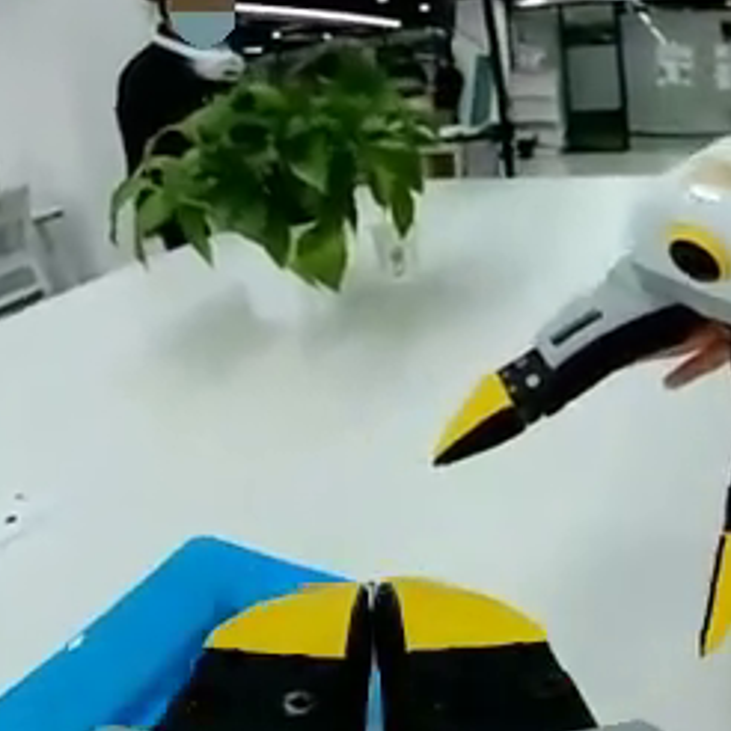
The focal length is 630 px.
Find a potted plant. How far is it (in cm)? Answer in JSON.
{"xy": [274, 164], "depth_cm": 66.1}
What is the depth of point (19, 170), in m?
3.023
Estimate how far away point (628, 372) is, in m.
0.542
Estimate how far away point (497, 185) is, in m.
1.696
